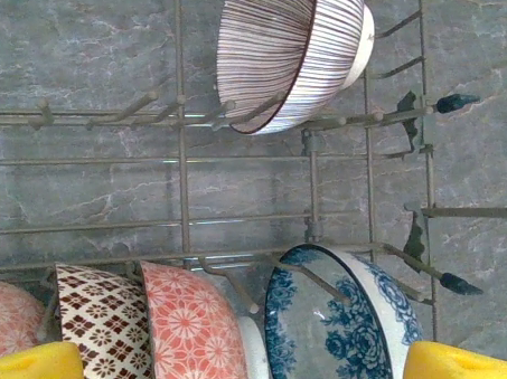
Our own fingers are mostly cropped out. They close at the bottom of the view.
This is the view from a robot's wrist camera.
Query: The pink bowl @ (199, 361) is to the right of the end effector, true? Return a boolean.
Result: false
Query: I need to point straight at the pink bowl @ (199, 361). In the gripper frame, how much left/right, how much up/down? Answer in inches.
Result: 0.7 left, 2.5 down
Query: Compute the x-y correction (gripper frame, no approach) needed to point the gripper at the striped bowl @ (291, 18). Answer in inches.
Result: 1.2 right, 2.2 up
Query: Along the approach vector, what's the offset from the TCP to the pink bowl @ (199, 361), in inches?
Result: 2.4
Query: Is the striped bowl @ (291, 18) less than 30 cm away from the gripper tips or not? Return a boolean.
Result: true
